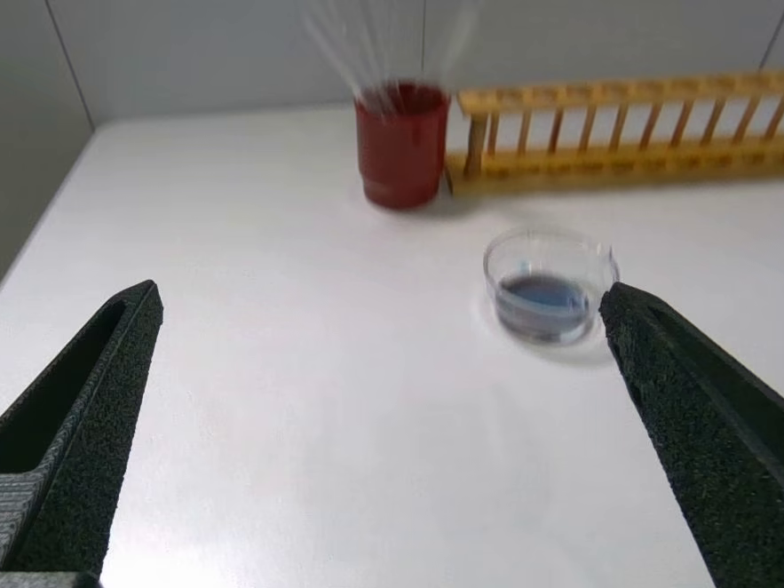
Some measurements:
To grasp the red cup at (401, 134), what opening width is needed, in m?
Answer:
0.073 metres
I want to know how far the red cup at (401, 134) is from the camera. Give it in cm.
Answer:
46.5 centimetres
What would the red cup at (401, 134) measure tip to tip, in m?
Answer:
0.111 metres
